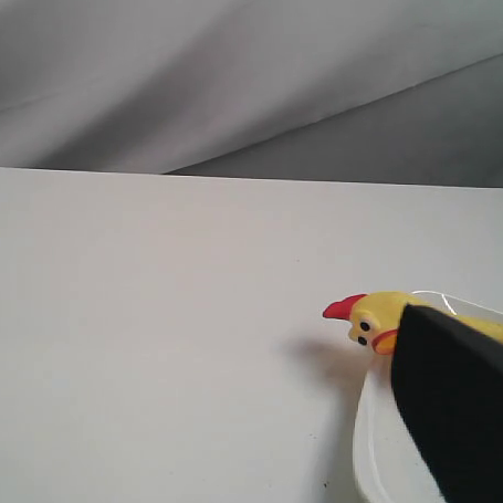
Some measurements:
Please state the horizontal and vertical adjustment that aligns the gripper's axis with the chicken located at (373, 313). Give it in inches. right by 4.9 in, down by 4.1 in
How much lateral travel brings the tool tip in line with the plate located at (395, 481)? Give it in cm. right by 11.8 cm
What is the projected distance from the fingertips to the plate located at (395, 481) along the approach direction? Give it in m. about 0.128 m
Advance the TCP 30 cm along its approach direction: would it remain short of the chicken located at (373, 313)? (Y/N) N
